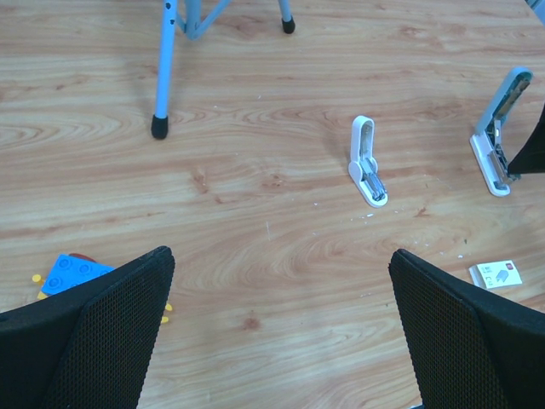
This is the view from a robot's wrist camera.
Input: Give me the depth of point (x=454, y=32).
Output: ~685 millimetres
Input: What's farther from the viewpoint: point (x=316, y=63) or point (x=160, y=225)?
Output: point (x=316, y=63)
Input: Given point (x=116, y=251) and point (x=475, y=330), return the one farther from the camera.
Output: point (x=116, y=251)
Input: How far away from the viewer does point (x=268, y=119) sit?
Output: ~493 millimetres
